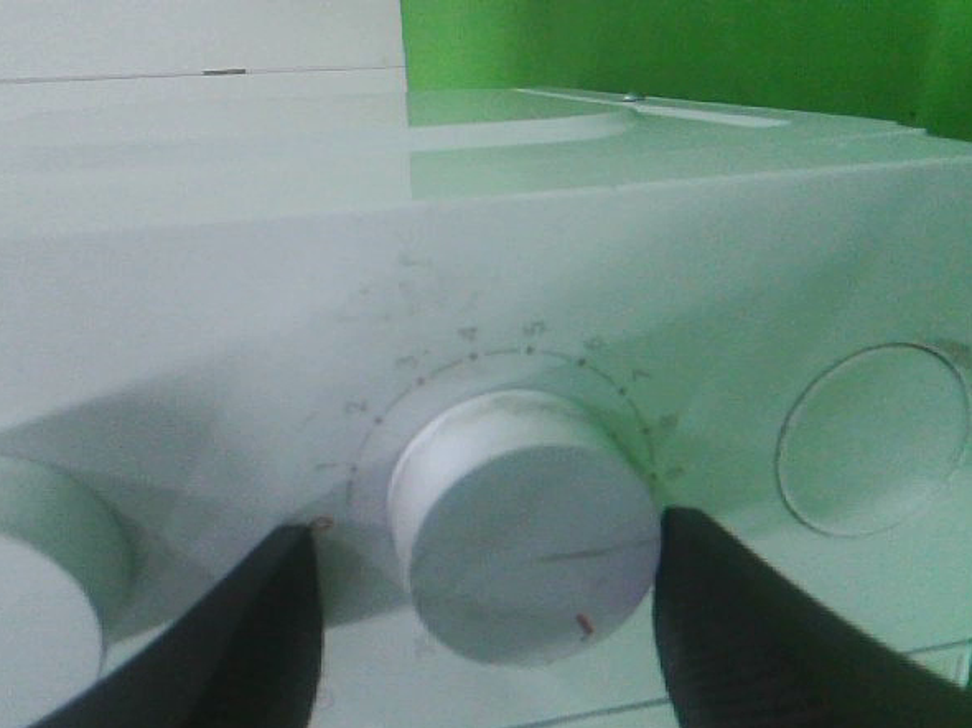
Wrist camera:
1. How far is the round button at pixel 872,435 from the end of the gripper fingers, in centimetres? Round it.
The round button at pixel 872,435 is 7 centimetres away.
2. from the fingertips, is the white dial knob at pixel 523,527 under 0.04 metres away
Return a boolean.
true
